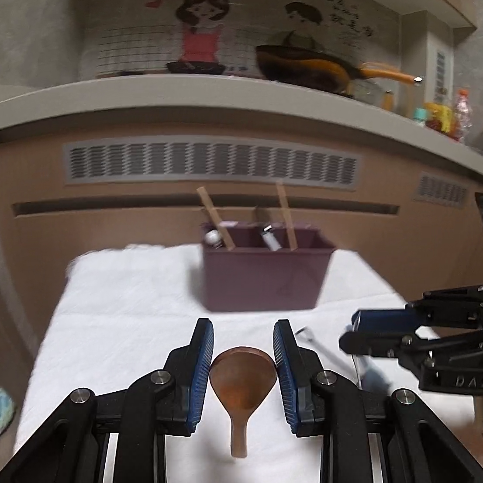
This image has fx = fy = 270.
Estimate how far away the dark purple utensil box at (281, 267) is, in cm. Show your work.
True span ≈ 17.3 cm
Opposite edges: (203, 267), (327, 267)
Span in the image = 327 − 203 = 124 px
Depth = focal length × true span ÷ span in the image = 270 × 17.3 ÷ 124 = 37.7 cm
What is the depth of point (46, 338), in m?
0.284
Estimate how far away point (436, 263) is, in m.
0.724
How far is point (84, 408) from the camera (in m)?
0.060
